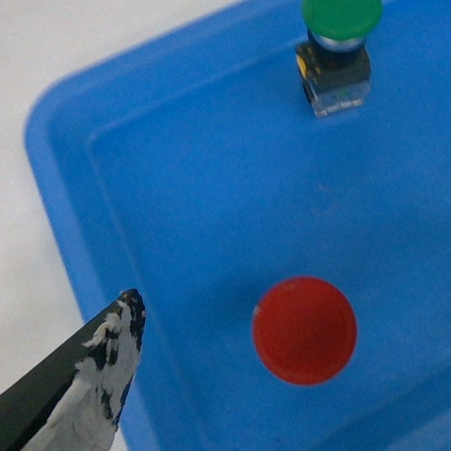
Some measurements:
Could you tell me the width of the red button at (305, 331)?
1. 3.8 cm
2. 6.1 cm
1.
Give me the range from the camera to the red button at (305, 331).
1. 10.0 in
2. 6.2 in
2.
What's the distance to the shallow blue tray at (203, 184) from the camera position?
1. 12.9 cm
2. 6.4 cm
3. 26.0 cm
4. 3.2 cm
3.
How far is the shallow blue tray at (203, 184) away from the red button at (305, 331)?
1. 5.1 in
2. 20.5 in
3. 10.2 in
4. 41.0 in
1.
